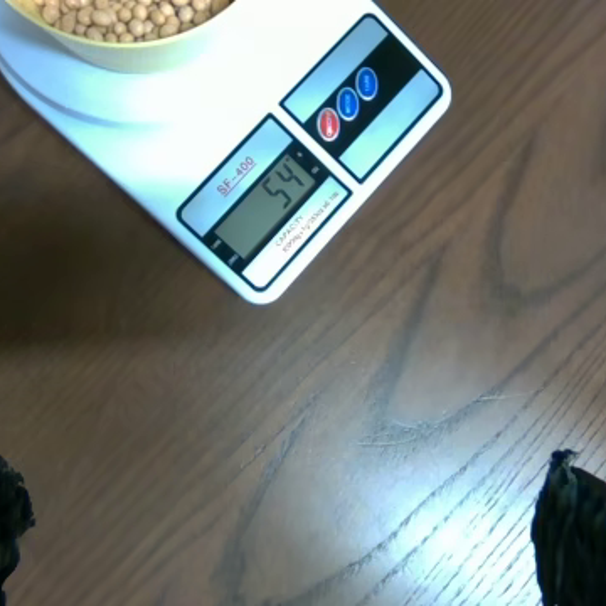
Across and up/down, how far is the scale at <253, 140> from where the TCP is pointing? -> 1.5 cm to the left, then 2.7 cm up
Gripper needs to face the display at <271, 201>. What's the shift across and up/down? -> 0.6 cm to the left, then 0.1 cm up
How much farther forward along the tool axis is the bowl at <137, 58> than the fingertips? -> approx. 16.5 cm
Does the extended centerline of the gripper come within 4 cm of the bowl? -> no
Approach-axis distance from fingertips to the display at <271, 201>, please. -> approx. 18.6 cm
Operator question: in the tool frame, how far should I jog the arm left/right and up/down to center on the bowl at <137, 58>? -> 5.8 cm to the left, then 6.5 cm up
